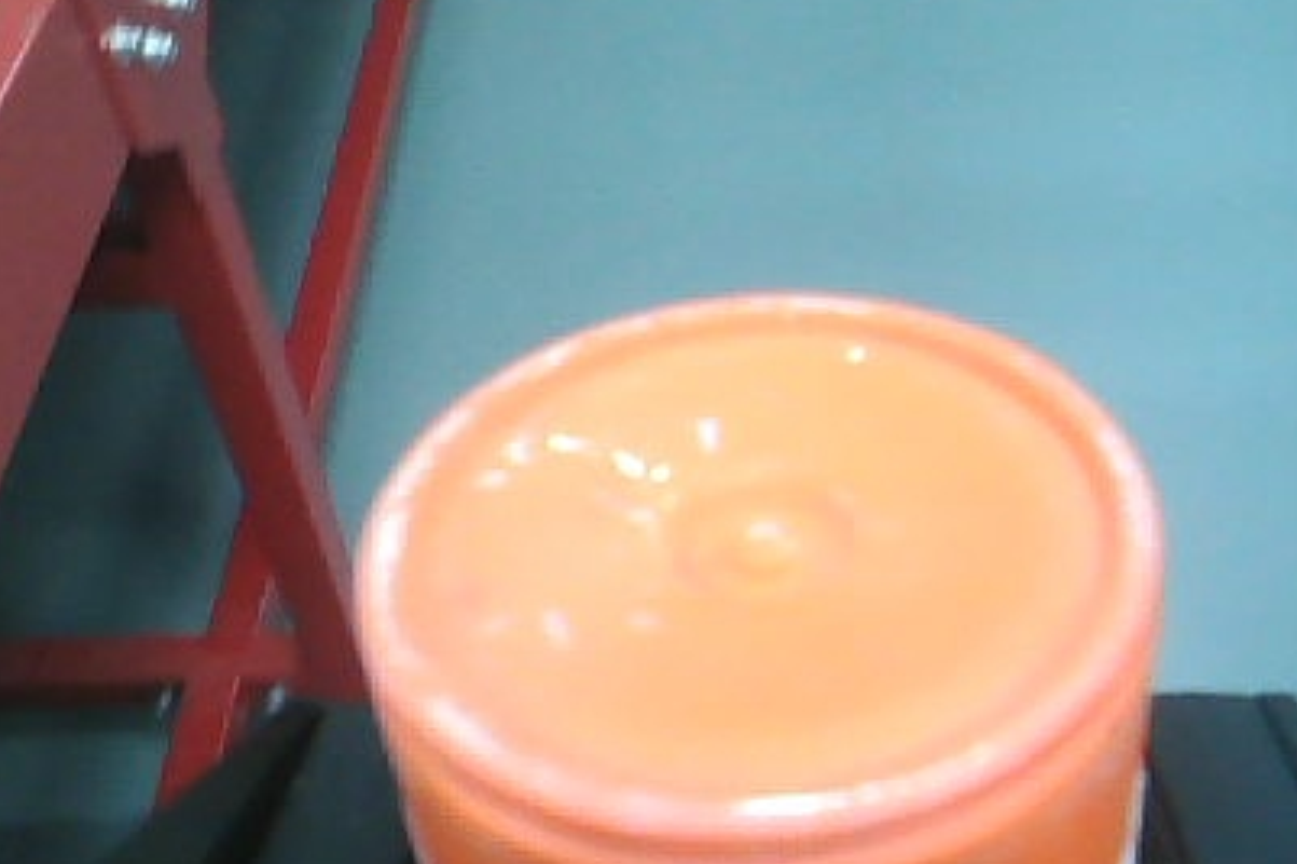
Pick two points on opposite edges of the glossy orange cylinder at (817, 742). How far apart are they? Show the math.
Physical span ~ 4.6 cm
Endpoints: (386, 742), (1146, 742)
Span in the image = 1146 - 386 = 760 px
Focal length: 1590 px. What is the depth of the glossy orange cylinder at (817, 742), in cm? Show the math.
Depth = focal length * physical span / span in the image = 1590 * 4.6 / 760 = 9.6 cm
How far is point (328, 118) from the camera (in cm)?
183.5
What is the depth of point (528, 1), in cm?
199.9
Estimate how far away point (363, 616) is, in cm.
10.0
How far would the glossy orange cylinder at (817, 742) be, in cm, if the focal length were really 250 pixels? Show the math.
Depth = focal length * physical span / span in the image = 250 * 4.6 / 760 = 1.5 cm
